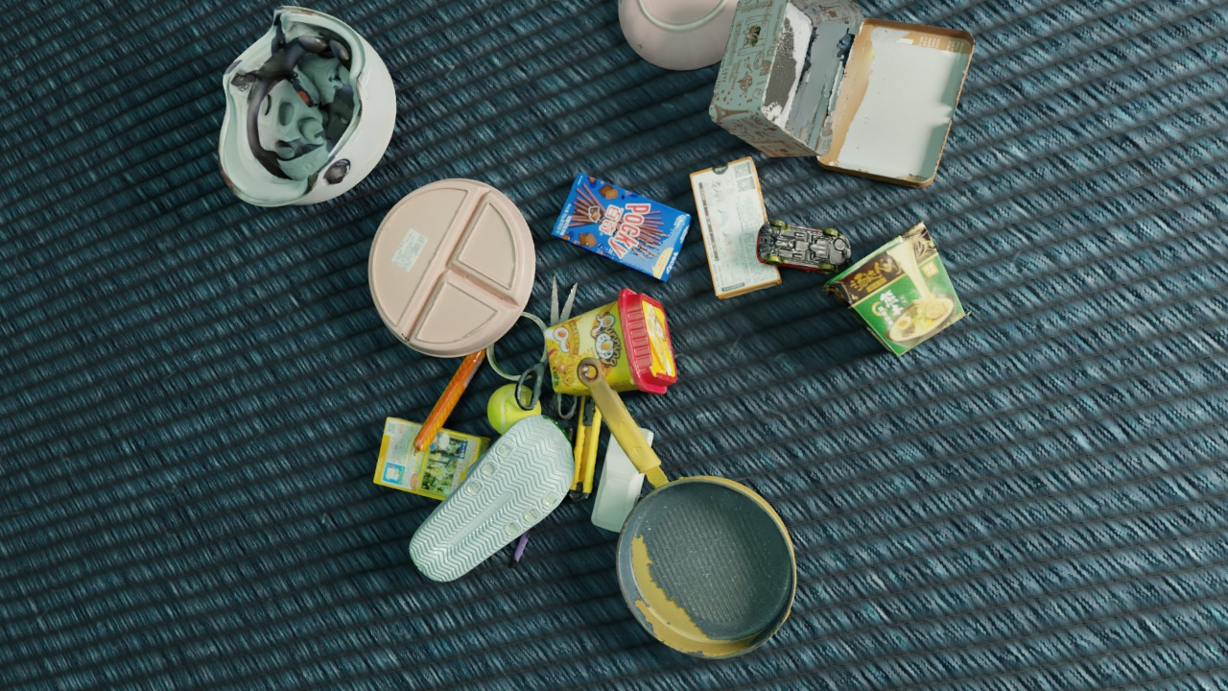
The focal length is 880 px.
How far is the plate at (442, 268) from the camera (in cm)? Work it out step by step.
Edges: (451, 179), (451, 357)
Real span across the view ≈ 22.4 cm
Span in the image = 357 - 179 = 178 px
Depth = focal length · real span / span in the image = 880 · 22.4 / 178 = 110.7 cm
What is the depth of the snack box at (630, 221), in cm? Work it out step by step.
Edges: (564, 202), (680, 250)
Real span across the view ≈ 15.2 cm
Span in the image = √((680 - 564)² + (250 - 202)²) = 126 px
Depth = focal length · real span / span in the image = 880 · 15.2 / 126 = 106.2 cm
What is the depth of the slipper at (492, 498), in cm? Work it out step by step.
Edges: (424, 576), (564, 435)
Real span across the view ≈ 23.6 cm
Span in the image = √((564 - 424)² + (576 - 435)²) = 199 px
Depth = focal length · real span / span in the image = 880 · 23.6 / 199 = 104.4 cm
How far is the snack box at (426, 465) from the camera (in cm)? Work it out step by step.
Edges: (384, 425), (487, 448)
Real span across the view ≈ 13.3 cm
Span in the image = √((487 - 384)² + (448 - 425)²) = 106 px
Depth = focal length · real span / span in the image = 880 · 13.3 / 106 = 110.4 cm
